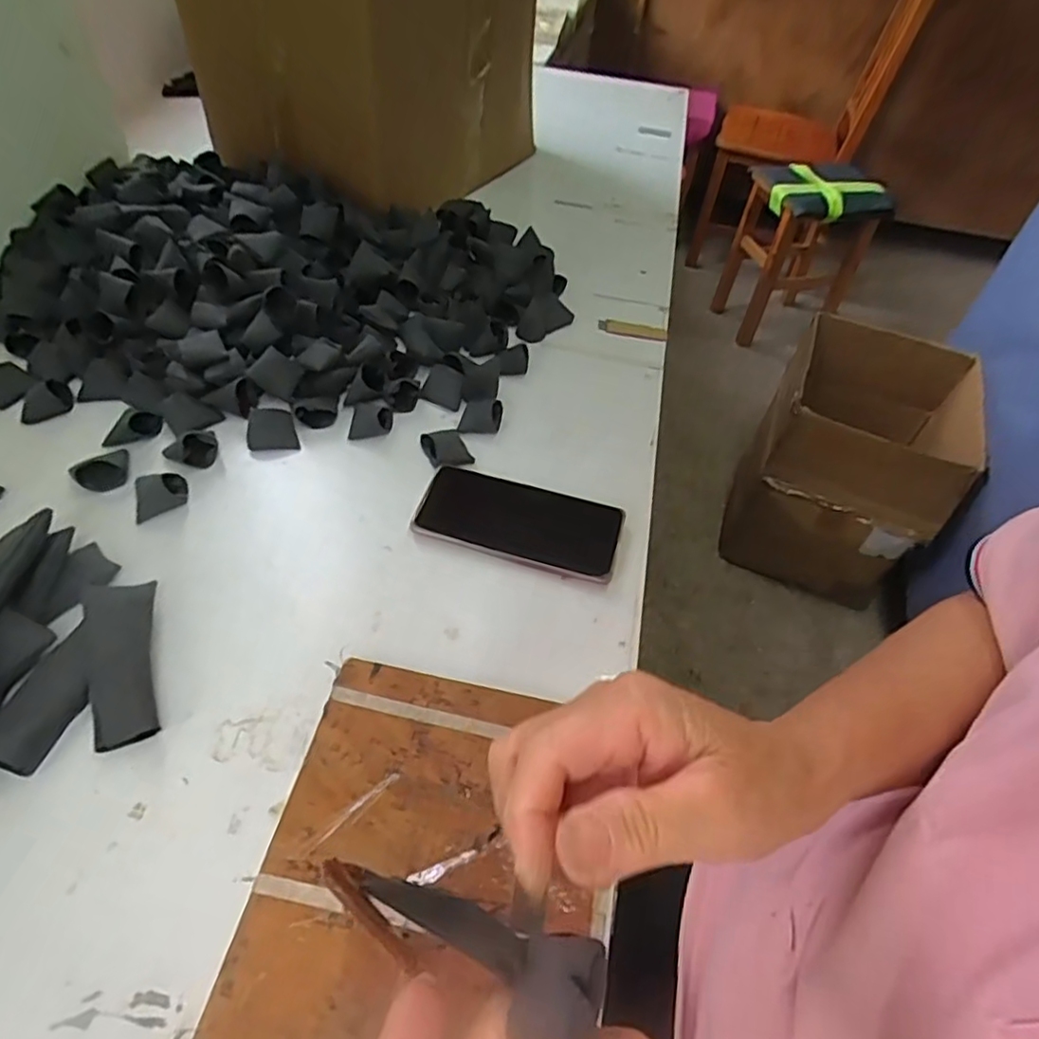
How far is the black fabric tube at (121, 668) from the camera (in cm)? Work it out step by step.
Edges: (117, 585), (122, 747)
Real span across the view ≈ 10.2 cm
Span in the image = √((122 − 117)² + (747 − 585)²) = 162 px
Focal length ≈ 640 px
Depth = focal length × real span ÷ span in the image = 640 × 10.2 ÷ 162 = 40.3 cm
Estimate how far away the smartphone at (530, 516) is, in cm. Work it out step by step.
Edges: (421, 498), (616, 548)
Real span across the view ≈ 16.3 cm
Span in the image = √((616 − 421)² + (548 − 498)²) = 201 px
Depth = focal length × real span ÷ span in the image = 640 × 16.3 ÷ 201 = 51.9 cm
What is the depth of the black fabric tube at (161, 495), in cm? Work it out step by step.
Edges: (135, 495), (188, 495)
Real span across the view ≈ 4.1 cm
Span in the image = 188 − 135 = 53 px
Depth = focal length × real span ÷ span in the image = 640 × 4.1 ÷ 53 = 49.5 cm
